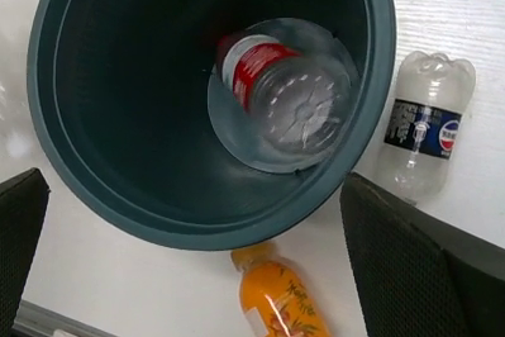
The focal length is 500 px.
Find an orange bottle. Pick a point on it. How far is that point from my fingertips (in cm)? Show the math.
Where the fingertips would meet: pixel (191, 179), depth ≈ 14.9 cm
Orange bottle: pixel (286, 322), depth ≈ 43.6 cm
Forward = object depth - fingertip depth = 43.6 - 14.9 = 28.7 cm
Right of the fingertips ≈ 7.1 cm
Down from the fingertips ≈ 15.8 cm
Distance = √(forward² + right² + down²) = √(28.7² + 7.1² + 15.8²) = 33.5 cm
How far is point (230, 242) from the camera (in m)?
0.28
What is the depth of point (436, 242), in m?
0.09
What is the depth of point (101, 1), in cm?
35.4
